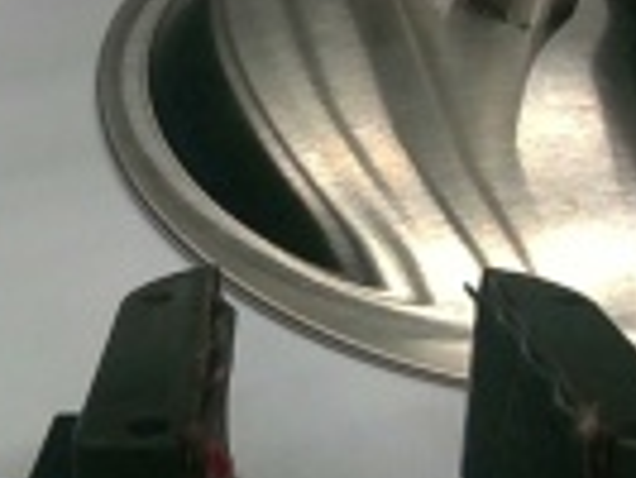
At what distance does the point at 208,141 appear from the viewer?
0.174 meters

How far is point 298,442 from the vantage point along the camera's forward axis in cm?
14.0

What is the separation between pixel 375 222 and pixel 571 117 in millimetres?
44

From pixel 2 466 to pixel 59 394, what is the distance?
0.044 ft

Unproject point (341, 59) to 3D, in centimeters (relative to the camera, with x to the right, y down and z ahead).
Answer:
(0.4, -3.1, 18.9)

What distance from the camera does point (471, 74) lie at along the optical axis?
18.8cm

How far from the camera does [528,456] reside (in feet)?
0.285

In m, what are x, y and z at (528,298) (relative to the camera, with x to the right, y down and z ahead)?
(0.020, 0.006, 0.099)

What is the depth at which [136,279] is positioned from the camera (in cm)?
15.9

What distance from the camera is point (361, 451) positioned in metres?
0.140

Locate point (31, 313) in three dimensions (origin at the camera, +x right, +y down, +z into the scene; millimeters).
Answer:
(-43, 11, 151)

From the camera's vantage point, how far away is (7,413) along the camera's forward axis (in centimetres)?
13.8

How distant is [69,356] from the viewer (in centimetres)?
14.6

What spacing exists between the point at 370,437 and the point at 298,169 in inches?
1.94

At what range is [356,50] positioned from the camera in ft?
0.626

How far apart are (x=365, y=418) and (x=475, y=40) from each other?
0.247ft
